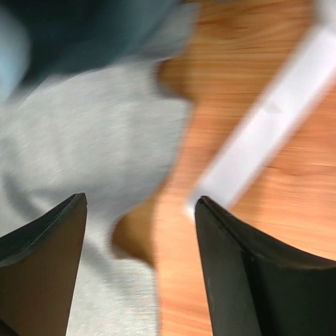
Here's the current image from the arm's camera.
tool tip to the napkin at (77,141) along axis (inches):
5.0
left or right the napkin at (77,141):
left
